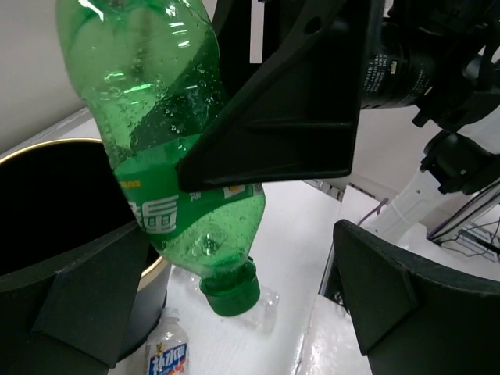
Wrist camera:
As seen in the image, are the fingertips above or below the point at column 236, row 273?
above

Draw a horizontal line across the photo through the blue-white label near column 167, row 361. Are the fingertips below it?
no

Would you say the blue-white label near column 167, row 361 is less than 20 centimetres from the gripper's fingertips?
no

